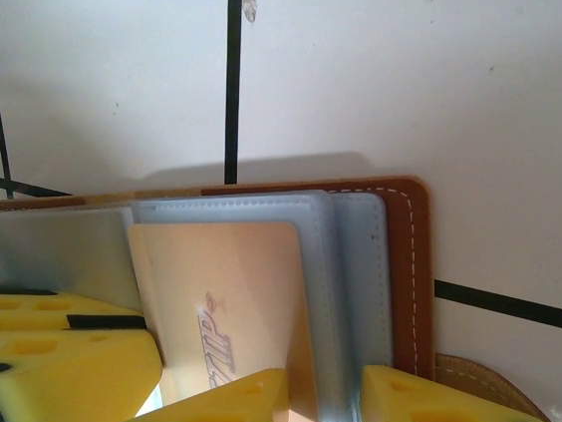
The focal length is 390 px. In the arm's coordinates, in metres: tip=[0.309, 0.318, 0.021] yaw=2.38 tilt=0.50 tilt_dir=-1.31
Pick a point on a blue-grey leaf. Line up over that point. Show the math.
Blue-grey leaf: pixel (344, 297)
Where the gripper would land: (330, 382)
Offset right in the picture ≈ 0.003 m
Offset up in the picture ≈ 0.020 m
Picture right, in the arm's axes = (cos(yaw), sin(yaw)) = (cos(2.38), sin(2.38)) = (-0.724, 0.690)
Picture up, in the arm's axes = (-sin(yaw), cos(yaw)) = (-0.690, -0.724)
Move = offset right × picture right + offset up × picture up = 0.003 × (-0.724, 0.690) + 0.020 × (-0.690, -0.724) = (-0.016, -0.012) m
New position = tip + move = (0.309, 0.318) + (-0.016, -0.012) = (0.293, 0.306) m
Length of the move = √((-0.016)² + (-0.012)²) = 0.02000 m
Lined up to begin with (within 0.02 m)? 0.02000 ≥ 0.02, so no
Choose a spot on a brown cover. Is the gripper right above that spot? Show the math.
Brown cover: pixel (410, 277)
Where the gripper would land: (330, 382)
Offset right in the picture ≈ 0.018 m
Offset up in the picture ≈ 0.026 m
Picture right, in the arm's axes = (cos(yaw), sin(yaw)) = (cos(2.38), sin(2.38)) = (-0.724, 0.690)
Picture up, in the arm's axes = (-sin(yaw), cos(yaw)) = (-0.690, -0.724)
Move = offset right × picture right + offset up × picture up = 0.018 × (-0.724, 0.690) + 0.026 × (-0.690, -0.724) = (-0.031, -0.006) m
New position = tip + move = (0.309, 0.318) + (-0.031, -0.006) = (0.278, 0.312) m
Length of the move = √((-0.031)² + (-0.006)²) = 0.032 m
Lined up (within 0.02 m)? 0.032 ≥ 0.02, so no
